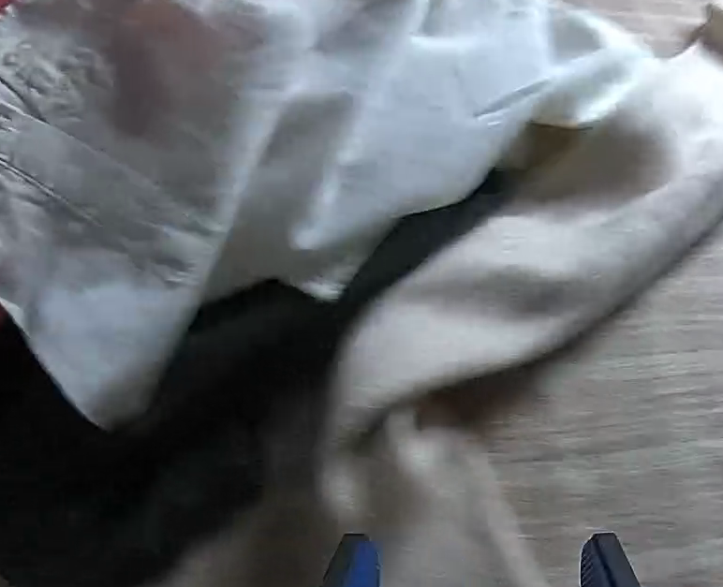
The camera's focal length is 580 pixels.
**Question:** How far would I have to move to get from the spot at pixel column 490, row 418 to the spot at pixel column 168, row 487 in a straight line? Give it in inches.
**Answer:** I get 4.7 in.

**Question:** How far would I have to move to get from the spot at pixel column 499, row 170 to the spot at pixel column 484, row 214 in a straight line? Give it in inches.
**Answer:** I get 1.3 in.

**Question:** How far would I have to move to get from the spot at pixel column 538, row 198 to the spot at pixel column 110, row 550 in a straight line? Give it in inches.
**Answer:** I get 8.7 in.

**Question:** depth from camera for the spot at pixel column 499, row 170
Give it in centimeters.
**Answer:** Around 25.7 cm.

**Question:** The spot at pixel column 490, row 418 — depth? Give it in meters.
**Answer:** The camera is 0.195 m from the spot at pixel column 490, row 418.

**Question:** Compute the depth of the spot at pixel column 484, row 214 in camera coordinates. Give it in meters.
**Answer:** That's 0.237 m.

